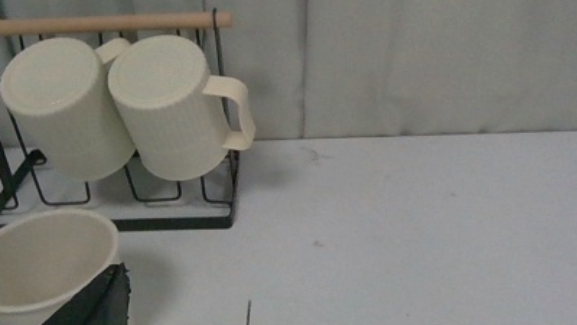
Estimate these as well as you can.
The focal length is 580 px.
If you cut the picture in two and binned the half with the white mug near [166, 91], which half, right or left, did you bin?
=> left
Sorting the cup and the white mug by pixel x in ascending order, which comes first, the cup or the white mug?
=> the cup
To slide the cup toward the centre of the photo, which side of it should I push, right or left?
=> left
